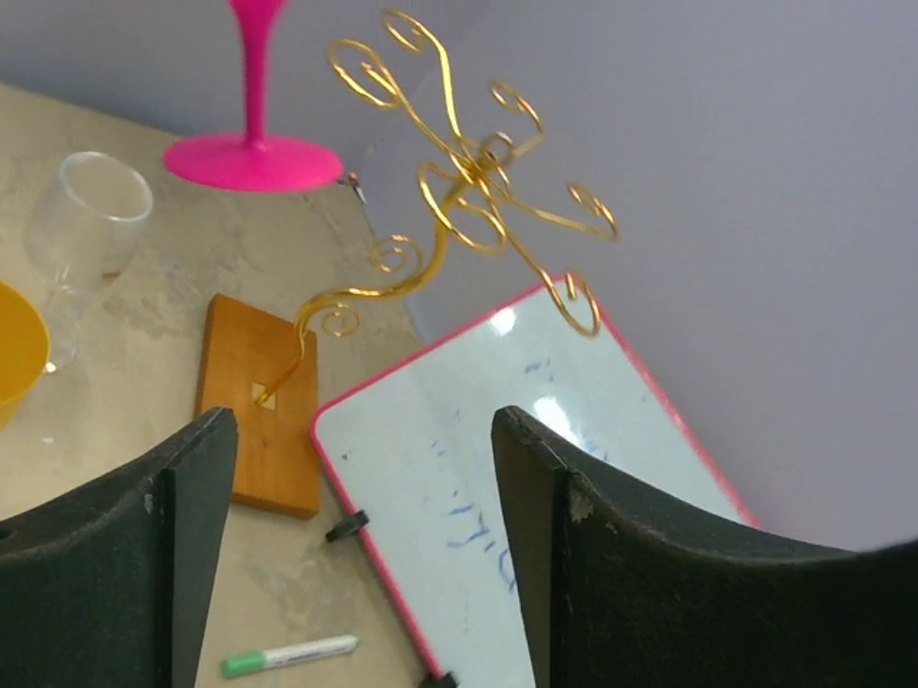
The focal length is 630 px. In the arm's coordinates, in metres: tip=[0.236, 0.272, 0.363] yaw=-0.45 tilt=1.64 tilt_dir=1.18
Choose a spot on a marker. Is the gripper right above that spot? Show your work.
Marker: pixel (250, 662)
Spot straight below the gripper: below the picture
Error right in the picture: about 0.145 m
Error up in the picture: about 0.058 m
Picture right, in the arm's axes = (cos(yaw), sin(yaw)) = (cos(-0.45), sin(-0.45)) = (0.900, -0.435)
Picture up, in the arm's axes = (-sin(yaw), cos(yaw)) = (0.435, 0.900)
Move = error right * picture right + error up * picture up = 0.145 * (0.900, -0.435) + 0.058 * (0.435, 0.900) = (0.156, -0.011) m
Goal = tip + move = (0.236, 0.272) + (0.156, -0.011) = (0.392, 0.261) m
Length of the move = sqrt(0.156^2 + (-0.011)^2) = 0.156 m
Lined up (within 0.02 m)? 0.156 >= 0.02, so no
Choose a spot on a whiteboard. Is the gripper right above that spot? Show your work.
Whiteboard: pixel (402, 429)
Spot straight below the gripper: below the picture
Error right in the picture: about 0.229 m
Error up in the picture: about 0.257 m
Picture right, in the arm's axes = (cos(yaw), sin(yaw)) = (cos(-0.45), sin(-0.45)) = (0.900, -0.435)
Picture up, in the arm's axes = (-sin(yaw), cos(yaw)) = (0.435, 0.900)
Move = error right * picture right + error up * picture up = 0.229 * (0.900, -0.435) + 0.257 * (0.435, 0.900) = (0.318, 0.132) m
Goal = tip + move = (0.236, 0.272) + (0.318, 0.132) = (0.554, 0.404) m
Length of the move = sqrt(0.318^2 + 0.132^2) = 0.344 m
Lined up (within 0.02 m)? 0.344 >= 0.02, so no
